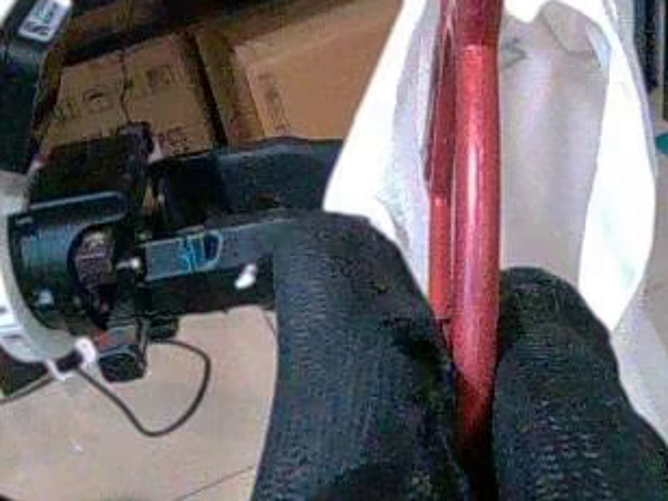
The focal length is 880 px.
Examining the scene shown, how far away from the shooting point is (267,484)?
0.067m

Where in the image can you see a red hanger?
(484, 94)

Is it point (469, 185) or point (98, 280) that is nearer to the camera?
point (469, 185)

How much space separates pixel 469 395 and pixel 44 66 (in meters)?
0.194

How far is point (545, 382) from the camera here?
0.070 m

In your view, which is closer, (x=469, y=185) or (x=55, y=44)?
(x=469, y=185)

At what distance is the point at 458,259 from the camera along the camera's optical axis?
76 mm

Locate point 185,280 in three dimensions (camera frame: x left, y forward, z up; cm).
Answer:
(4.3, 25.6, -0.9)

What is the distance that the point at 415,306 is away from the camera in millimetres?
86

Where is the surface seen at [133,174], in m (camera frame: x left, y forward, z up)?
(0.061, 0.269, 0.023)

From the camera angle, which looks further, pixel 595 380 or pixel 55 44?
pixel 55 44

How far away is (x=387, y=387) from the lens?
2.69 inches

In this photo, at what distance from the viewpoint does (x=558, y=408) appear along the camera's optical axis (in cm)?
6.7

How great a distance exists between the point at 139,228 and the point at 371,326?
0.662 feet

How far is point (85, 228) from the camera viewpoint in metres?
0.260

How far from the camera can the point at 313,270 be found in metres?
0.090
